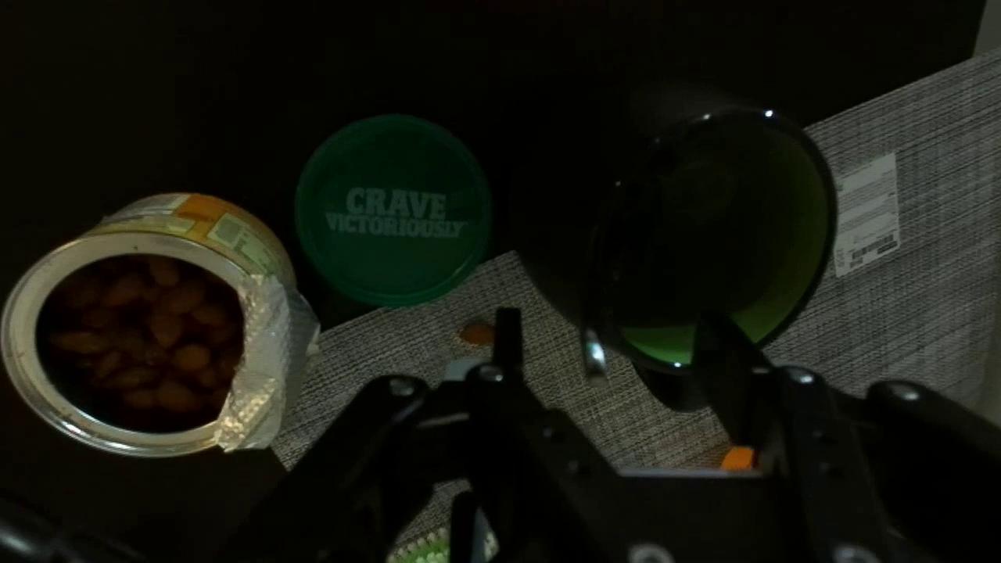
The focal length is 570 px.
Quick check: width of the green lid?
3.3 inches
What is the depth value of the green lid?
10.0 inches
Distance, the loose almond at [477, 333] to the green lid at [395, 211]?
2.9 inches
